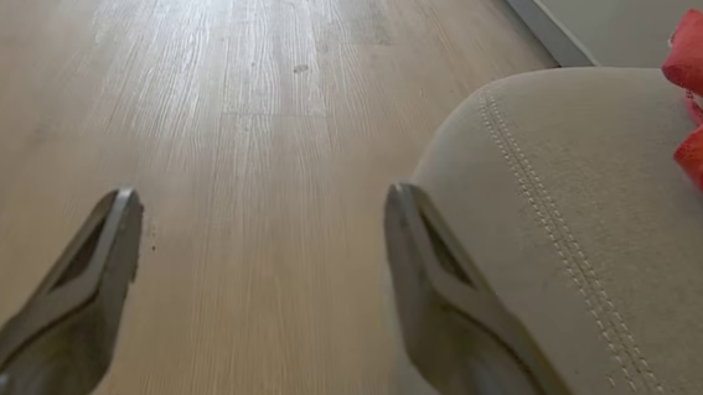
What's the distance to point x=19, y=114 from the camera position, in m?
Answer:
Its depth is about 0.943 m.
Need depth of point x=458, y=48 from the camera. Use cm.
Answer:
129.1 cm from the camera.
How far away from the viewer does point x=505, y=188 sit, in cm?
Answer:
It's about 40.2 cm away.
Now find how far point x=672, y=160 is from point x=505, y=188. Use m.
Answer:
The distance is about 0.090 m.
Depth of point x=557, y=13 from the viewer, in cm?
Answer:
Roughly 116.8 cm from the viewpoint.
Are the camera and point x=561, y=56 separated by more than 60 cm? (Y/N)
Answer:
Y
